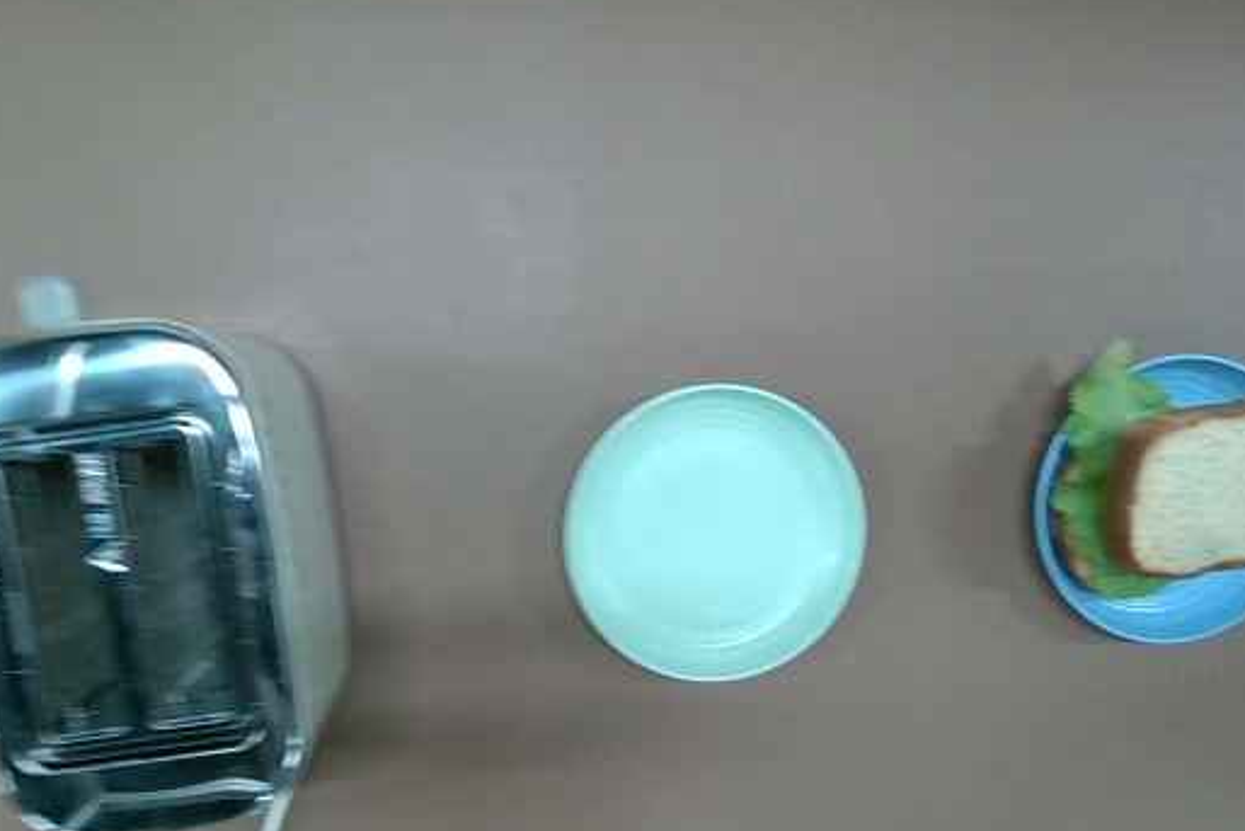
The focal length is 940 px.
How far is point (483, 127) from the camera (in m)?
0.60
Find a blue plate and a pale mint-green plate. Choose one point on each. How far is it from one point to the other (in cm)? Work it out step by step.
Blue plate: pixel (1195, 606), depth ≈ 65.7 cm
Pale mint-green plate: pixel (715, 502), depth ≈ 63.2 cm
Difference in the image plane ≈ 35.2 cm
Depth difference = 65.7 − 63.2 = 2.5 cm
Straight-line distance = √(difference in the image plane² + depth difference²) = √(35.2² + 2.5²) = 35.3 cm
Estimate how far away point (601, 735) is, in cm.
65.6
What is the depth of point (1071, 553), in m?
0.63
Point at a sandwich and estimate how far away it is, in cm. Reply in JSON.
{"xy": [1163, 495], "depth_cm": 59.3}
